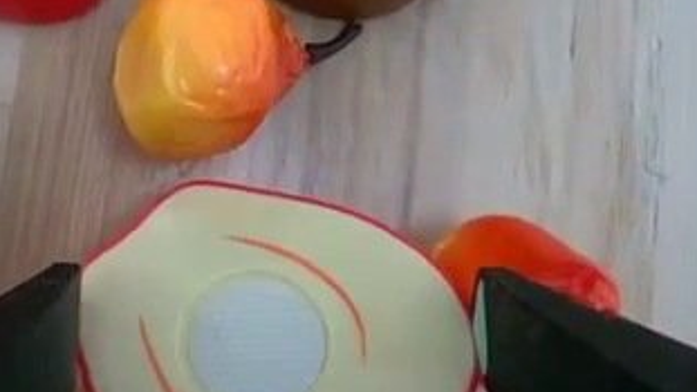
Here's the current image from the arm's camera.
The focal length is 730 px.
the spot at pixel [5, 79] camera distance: 4.8 inches
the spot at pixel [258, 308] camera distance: 4.1 inches
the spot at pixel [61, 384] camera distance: 3.5 inches
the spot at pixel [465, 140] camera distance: 6.0 inches
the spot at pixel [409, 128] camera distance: 5.8 inches
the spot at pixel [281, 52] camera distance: 4.7 inches
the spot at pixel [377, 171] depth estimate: 5.7 inches
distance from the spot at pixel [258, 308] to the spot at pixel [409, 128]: 2.3 inches
